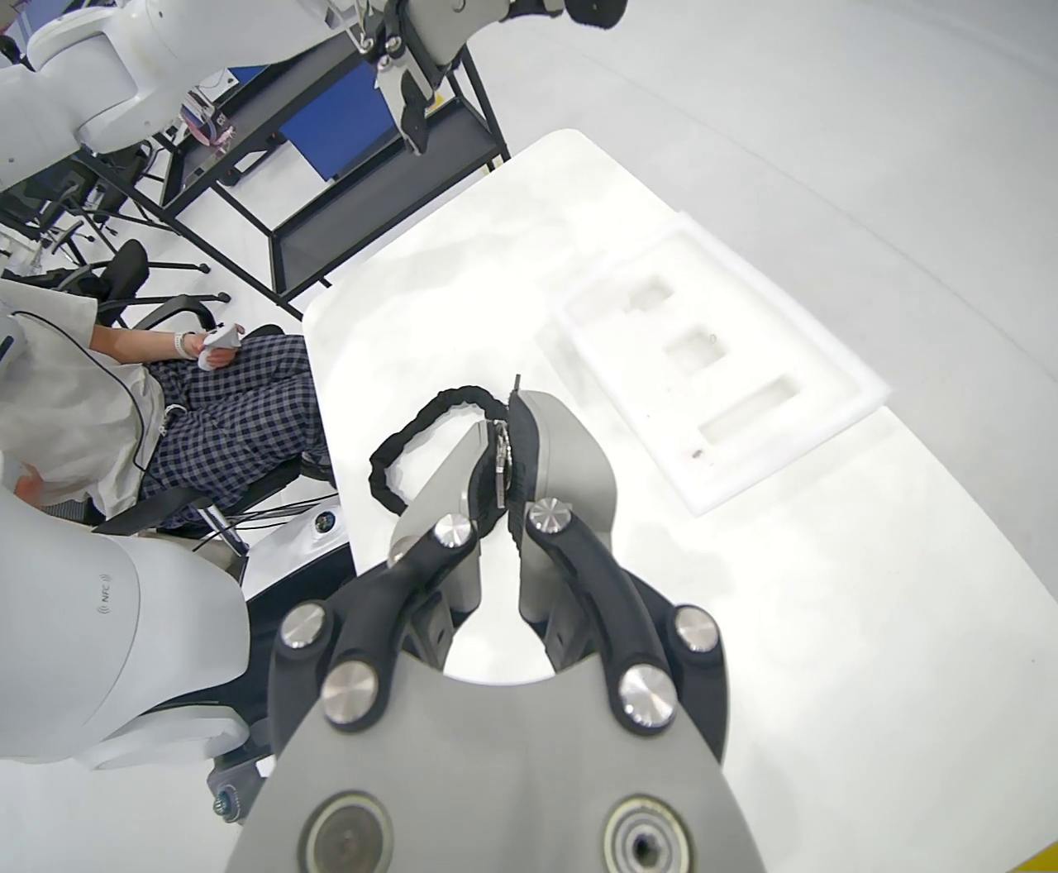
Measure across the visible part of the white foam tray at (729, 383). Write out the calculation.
Actual span ≈ 21.0 cm
Opposite edges: (624, 417), (791, 298)
Span in the image = sqrt((791 - 624)^2 + (417 - 298)^2) = 205 px
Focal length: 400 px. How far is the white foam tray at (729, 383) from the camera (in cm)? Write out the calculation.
Distance = focal length * actual span / span in the image = 400 * 21.0 / 205 = 41.0 cm
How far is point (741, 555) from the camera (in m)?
0.361
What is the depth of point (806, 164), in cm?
116.7
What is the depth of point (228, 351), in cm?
84.0
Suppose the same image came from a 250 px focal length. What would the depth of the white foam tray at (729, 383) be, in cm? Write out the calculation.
Distance = focal length * actual span / span in the image = 250 * 21.0 / 205 = 25.6 cm
